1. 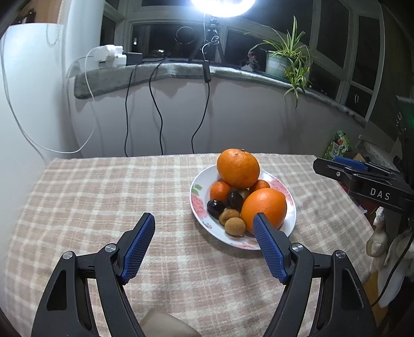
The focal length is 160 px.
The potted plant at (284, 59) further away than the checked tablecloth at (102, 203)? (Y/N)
Y.
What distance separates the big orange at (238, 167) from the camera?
238 mm.
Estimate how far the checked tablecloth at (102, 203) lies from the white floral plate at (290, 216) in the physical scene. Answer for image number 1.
318 mm.
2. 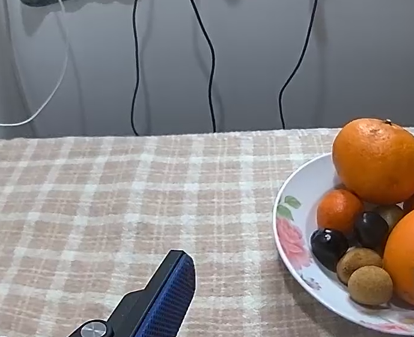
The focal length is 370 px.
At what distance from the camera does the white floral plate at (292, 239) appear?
244 mm.
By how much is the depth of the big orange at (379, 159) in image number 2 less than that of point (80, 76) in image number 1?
85 mm.
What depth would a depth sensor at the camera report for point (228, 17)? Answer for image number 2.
485 mm.
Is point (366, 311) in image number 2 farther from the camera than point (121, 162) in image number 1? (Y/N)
N.
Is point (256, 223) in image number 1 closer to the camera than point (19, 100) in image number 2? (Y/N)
Y.
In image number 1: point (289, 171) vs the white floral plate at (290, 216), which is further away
Point (289, 171).
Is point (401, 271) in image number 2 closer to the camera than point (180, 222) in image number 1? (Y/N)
Y.
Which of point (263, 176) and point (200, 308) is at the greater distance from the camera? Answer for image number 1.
Point (263, 176).
